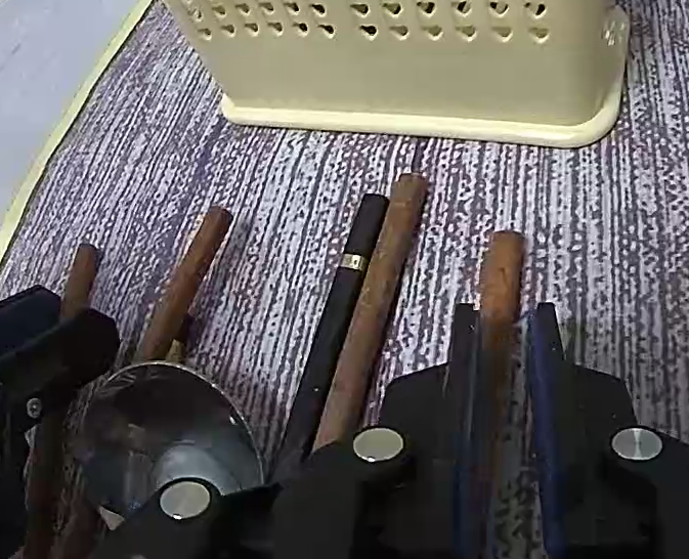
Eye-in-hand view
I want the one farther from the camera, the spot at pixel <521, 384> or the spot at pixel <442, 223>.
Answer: the spot at pixel <442, 223>
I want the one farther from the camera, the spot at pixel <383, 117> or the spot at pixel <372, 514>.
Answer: the spot at pixel <383, 117>
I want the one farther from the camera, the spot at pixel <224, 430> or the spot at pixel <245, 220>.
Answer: the spot at pixel <245, 220>
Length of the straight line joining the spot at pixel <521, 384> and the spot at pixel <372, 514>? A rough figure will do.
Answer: 0.07 meters
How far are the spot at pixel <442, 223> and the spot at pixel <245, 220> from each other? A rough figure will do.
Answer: 0.06 meters
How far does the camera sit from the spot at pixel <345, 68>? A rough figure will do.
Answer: 0.17 meters
